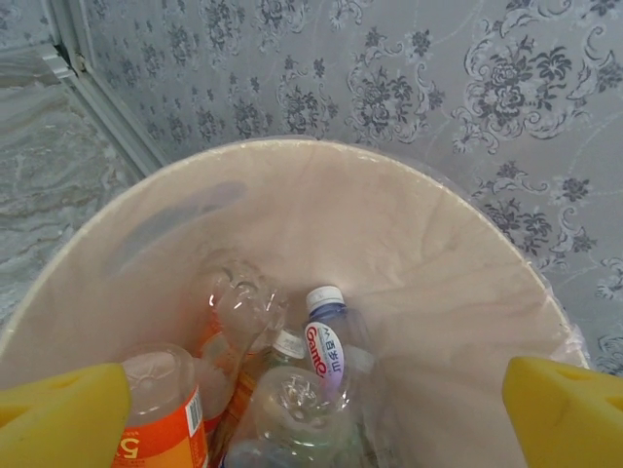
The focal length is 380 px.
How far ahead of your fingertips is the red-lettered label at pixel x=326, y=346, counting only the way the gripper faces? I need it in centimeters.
about 16.3 cm
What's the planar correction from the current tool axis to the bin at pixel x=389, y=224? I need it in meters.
right: 0.052 m / down: 0.032 m
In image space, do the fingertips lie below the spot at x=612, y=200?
yes
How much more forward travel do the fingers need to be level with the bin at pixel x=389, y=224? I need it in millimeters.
about 166 mm
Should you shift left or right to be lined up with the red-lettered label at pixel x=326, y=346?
right
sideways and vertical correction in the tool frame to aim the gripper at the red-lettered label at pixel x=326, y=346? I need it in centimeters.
right: 1.0 cm / down: 13.5 cm
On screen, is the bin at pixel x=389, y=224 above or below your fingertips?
above
